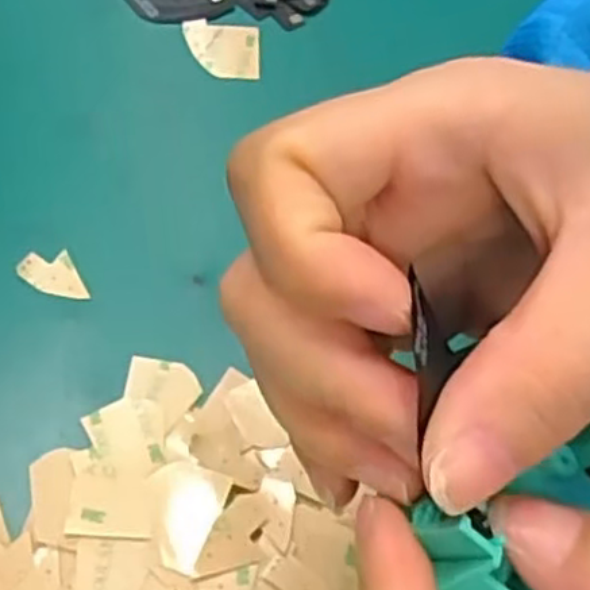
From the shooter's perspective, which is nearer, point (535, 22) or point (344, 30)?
point (535, 22)

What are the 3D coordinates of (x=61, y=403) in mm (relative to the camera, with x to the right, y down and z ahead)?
(-74, 34, 285)

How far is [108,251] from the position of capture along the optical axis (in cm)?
31.6

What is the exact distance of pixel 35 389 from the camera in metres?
0.287

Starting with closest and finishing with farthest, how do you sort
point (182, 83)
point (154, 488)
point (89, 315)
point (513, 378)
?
point (513, 378) → point (154, 488) → point (89, 315) → point (182, 83)

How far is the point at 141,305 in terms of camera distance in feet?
0.999

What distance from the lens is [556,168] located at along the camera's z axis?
0.158 m

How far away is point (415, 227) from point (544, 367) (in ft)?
0.118

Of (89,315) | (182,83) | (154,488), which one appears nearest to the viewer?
(154,488)

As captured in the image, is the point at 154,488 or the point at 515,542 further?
the point at 154,488

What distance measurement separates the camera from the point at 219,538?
26.0cm

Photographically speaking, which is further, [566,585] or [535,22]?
[535,22]

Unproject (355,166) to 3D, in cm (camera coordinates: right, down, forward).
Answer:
(1.0, -2.2, 15.5)

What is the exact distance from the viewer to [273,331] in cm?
16.4

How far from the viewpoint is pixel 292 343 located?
6.40 inches

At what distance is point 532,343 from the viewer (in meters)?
0.149

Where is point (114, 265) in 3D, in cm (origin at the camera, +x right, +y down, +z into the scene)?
(-6.3, -1.0, 31.3)

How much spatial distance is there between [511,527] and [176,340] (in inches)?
6.32

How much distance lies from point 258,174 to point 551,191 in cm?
5.0

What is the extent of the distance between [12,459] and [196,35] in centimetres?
18.9

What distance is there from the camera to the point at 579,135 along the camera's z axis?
15.8cm

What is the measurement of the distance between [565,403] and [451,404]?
17mm

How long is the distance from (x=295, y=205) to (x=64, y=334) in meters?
0.166
